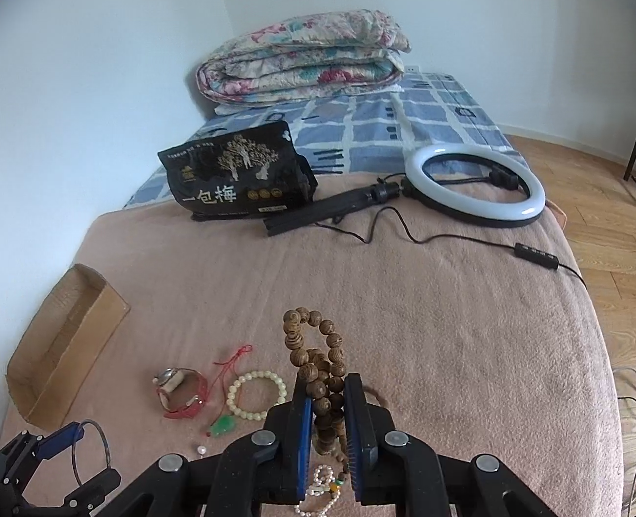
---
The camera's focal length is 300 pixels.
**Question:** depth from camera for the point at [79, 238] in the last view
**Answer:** Approximately 0.579 m.

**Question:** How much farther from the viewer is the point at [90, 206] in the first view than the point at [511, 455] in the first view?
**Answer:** By about 0.423 m.

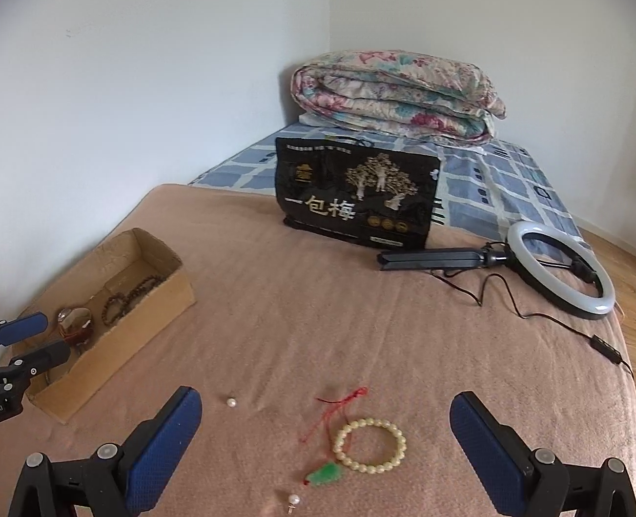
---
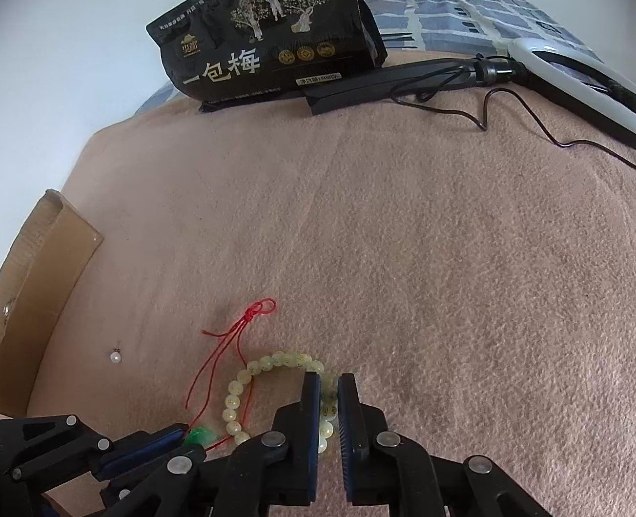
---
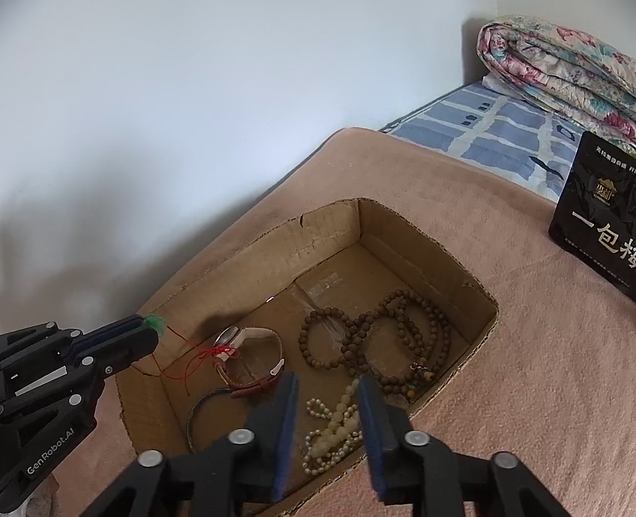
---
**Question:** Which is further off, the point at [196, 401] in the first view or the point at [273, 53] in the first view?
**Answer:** The more distant is the point at [273, 53] in the first view.

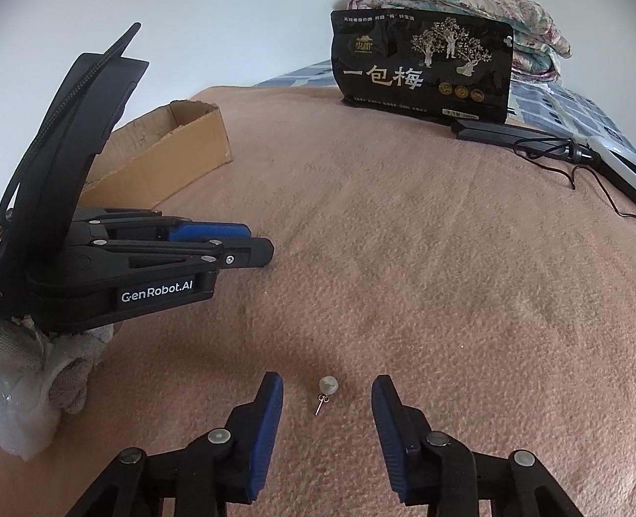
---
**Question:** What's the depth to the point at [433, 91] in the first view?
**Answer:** About 0.943 m.

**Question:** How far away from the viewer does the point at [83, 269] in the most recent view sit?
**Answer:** 0.082 m.

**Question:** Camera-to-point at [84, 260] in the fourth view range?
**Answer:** The camera is 0.248 m from the point at [84, 260] in the fourth view.

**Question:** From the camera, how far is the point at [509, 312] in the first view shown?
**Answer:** The point at [509, 312] in the first view shown sits about 0.289 m away.

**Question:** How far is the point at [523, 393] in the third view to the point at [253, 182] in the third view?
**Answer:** My estimate is 0.224 m.

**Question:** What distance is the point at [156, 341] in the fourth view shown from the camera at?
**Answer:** Looks like 0.159 m.

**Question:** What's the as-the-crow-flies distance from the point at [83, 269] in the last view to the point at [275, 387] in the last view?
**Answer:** Close to 0.082 m.

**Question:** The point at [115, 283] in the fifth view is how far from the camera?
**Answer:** It's roughly 0.089 m from the lens.

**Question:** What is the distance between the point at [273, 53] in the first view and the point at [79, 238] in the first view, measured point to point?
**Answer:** Approximately 0.832 m.

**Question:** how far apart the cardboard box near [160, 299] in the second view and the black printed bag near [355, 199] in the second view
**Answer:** Just about 0.288 m.

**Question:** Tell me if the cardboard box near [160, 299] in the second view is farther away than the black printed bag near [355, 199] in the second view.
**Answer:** No.

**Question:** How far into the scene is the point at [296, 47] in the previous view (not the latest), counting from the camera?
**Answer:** About 0.336 m from the camera.

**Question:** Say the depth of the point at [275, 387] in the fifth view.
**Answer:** The point at [275, 387] in the fifth view sits about 0.098 m away.

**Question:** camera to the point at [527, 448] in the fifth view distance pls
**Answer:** Approximately 0.092 m.

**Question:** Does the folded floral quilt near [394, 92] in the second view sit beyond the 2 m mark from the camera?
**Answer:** No.

